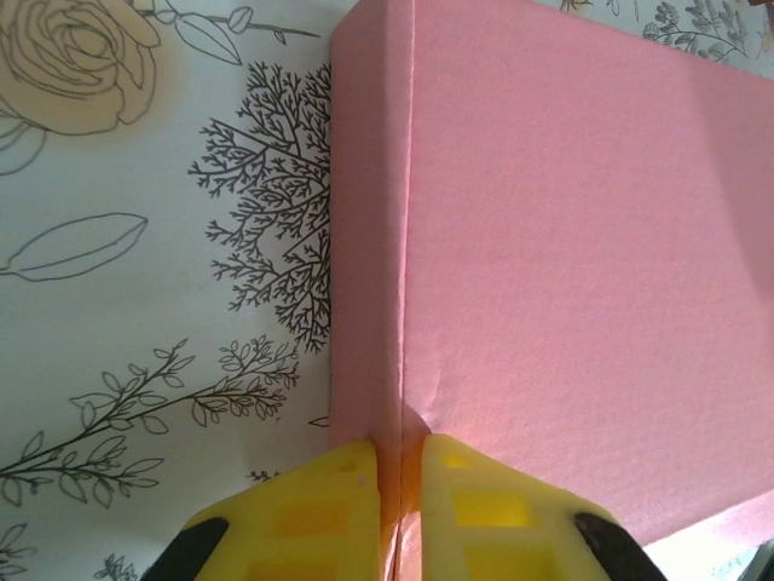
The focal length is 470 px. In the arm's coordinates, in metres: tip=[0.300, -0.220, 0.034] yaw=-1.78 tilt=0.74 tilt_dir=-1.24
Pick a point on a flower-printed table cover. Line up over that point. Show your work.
Flower-printed table cover: at (165, 151)
Spot straight below the gripper: (400, 463)
Gap right in the picture ≈ -0.035 m
Gap up in the picture ≈ 0.061 m
Picture right, in the arm's axes = (cos(yaw), sin(yaw)) = (cos(-1.78), sin(-1.78)) = (-0.208, -0.978)
Picture up, in the arm's axes = (-sin(yaw), cos(yaw)) = (0.978, -0.208)
Move = gap right × picture right + gap up × picture up = -0.035 × (-0.208, -0.978) + 0.061 × (0.978, -0.208) = (0.067, 0.022) m
Goal = tip + move = (0.300, -0.220) + (0.067, 0.022) = (0.367, -0.198) m
Length of the move = √(0.067² + 0.022²) = 0.071 m
Lined up before moving (within 0.02 m)? 0.071 ≥ 0.02, so no
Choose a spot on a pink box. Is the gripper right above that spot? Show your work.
Pink box: at (552, 205)
Spot straight below the gripper: (400, 463)
Gap right in the picture ≈ 0.048 m
Gap up in the picture ≈ 0.053 m
Picture right, in the arm's axes = (cos(yaw), sin(yaw)) = (cos(-1.78), sin(-1.78)) = (-0.208, -0.978)
Picture up, in the arm's axes = (-sin(yaw), cos(yaw)) = (0.978, -0.208)
Move = gap right × picture right + gap up × picture up = 0.048 × (-0.208, -0.978) + 0.053 × (0.978, -0.208) = (0.042, -0.058) m
Goal = tip + move = (0.300, -0.220) + (0.042, -0.058) = (0.342, -0.278) m
Length of the move = √(0.042² + (-0.058)²) = 0.072 m
Lined up (within 0.02 m)? 0.072 ≥ 0.02, so no
